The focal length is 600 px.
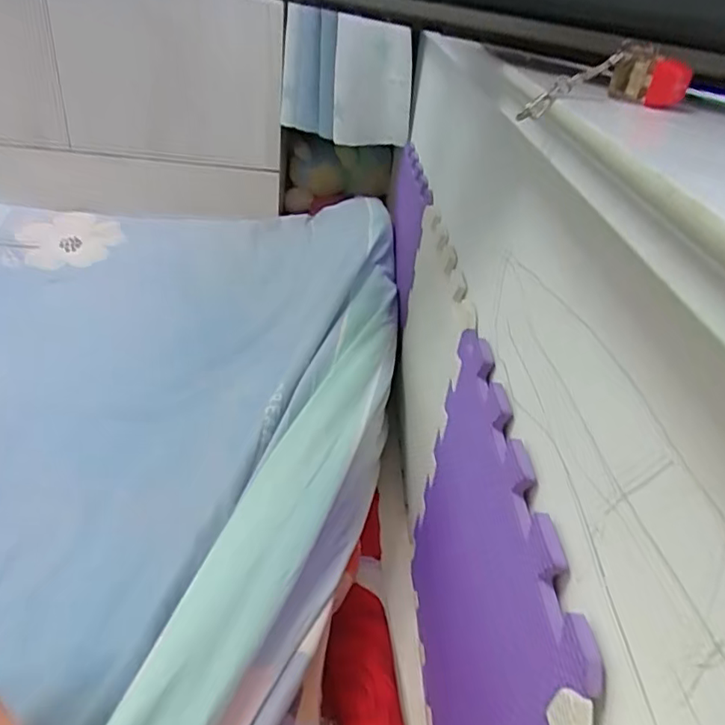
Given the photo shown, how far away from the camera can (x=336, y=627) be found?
55.9 centimetres

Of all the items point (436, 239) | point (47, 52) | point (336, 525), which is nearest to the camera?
point (336, 525)

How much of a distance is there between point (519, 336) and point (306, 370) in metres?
0.365

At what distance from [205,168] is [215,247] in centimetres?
13.3

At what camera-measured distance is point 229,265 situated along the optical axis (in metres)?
1.030

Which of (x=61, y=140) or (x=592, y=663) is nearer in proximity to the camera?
(x=592, y=663)

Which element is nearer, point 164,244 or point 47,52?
point 47,52

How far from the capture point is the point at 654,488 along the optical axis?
232mm

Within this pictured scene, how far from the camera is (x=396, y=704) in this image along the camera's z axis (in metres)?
0.516

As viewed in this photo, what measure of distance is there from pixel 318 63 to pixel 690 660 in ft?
3.428

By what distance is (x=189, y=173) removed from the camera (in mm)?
1027

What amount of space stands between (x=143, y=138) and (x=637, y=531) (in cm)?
90.0

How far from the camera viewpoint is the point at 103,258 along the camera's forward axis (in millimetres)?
1018

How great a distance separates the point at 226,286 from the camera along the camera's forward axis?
3.447 feet

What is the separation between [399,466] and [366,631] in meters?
0.257

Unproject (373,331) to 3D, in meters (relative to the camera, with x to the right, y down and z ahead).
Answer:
(0.014, -0.041, 0.790)

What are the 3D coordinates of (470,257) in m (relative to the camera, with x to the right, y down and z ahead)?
(0.098, -0.096, 0.547)

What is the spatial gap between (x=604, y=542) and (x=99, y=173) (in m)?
1.017

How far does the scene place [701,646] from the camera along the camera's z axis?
0.650ft

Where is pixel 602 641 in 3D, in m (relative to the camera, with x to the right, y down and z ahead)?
(0.103, 0.120, 0.258)

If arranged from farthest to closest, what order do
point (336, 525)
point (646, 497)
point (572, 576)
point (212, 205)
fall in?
1. point (212, 205)
2. point (336, 525)
3. point (572, 576)
4. point (646, 497)

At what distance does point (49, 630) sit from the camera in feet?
1.657

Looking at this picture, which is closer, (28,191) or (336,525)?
(336,525)
